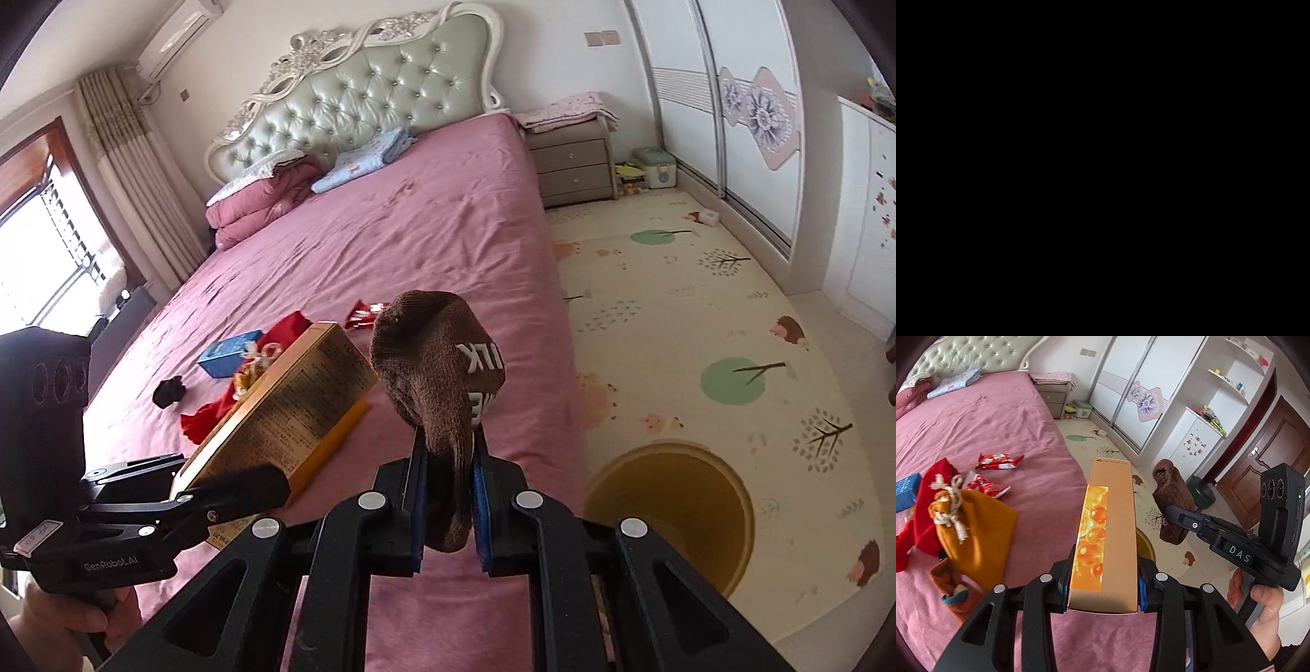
- Depth estimate for the tan carton located at (1109, 522), please. Answer in cm.
= 9.8
- If I drew a straight line from the tan carton located at (1109, 522) to pixel (1092, 587), how long would it be? Answer in cm.
= 4.1
- Is pixel (1000, 440) nearer the camera than pixel (1099, 527), or is it the reverse?
= pixel (1099, 527)
- How far into the scene is pixel (1138, 520), counting from the camera? Answer in cm.
= 103.8
- Along the viewing direction, how far away is pixel (1197, 466)? Answer in cm.
= 126.7
- So how much further back is pixel (1119, 380) than pixel (1185, 492), then? Answer in cm.
= 111.9
- What distance is pixel (1092, 587) from the camera at? Answer in cm.
= 7.2
- Based on this photo, what's the distance between pixel (1119, 380) and pixel (1197, 466)? Answer in cm.
= 119.8
